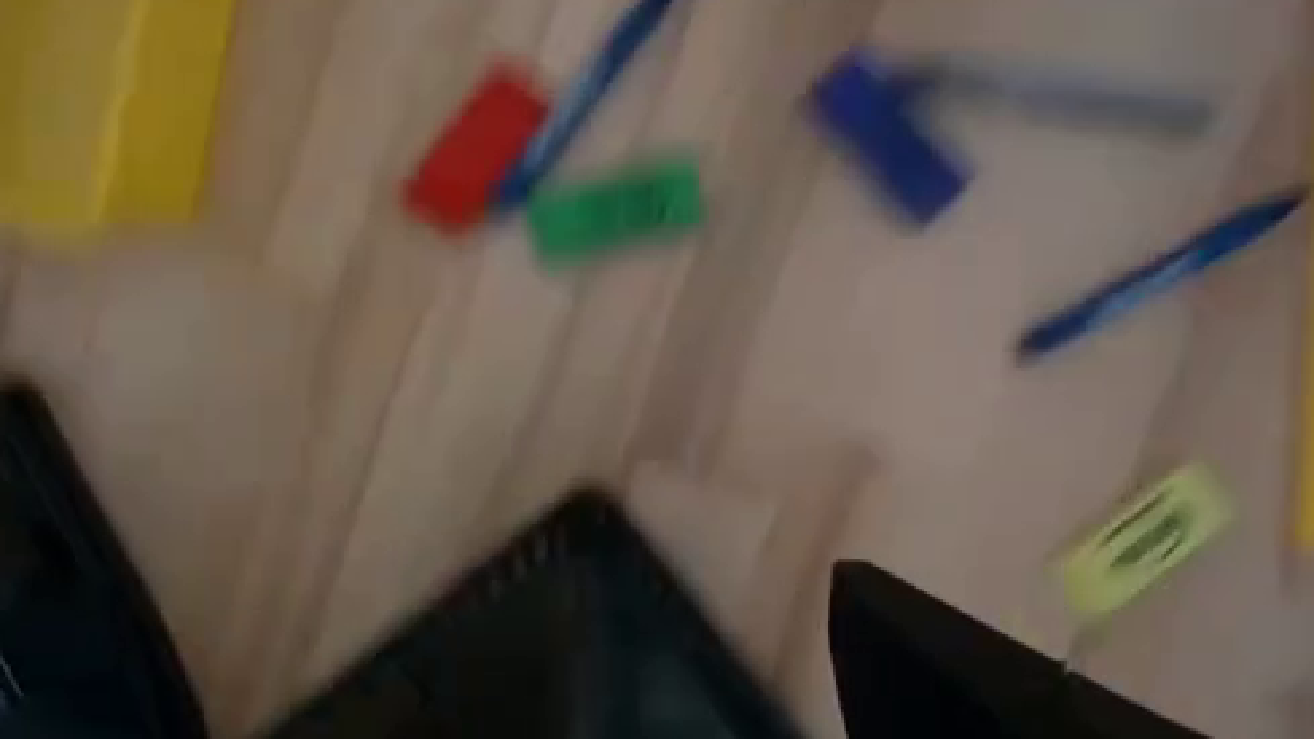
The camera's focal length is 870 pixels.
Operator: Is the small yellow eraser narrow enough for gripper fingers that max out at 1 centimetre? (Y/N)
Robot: N
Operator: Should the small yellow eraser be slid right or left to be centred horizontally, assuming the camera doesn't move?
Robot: left
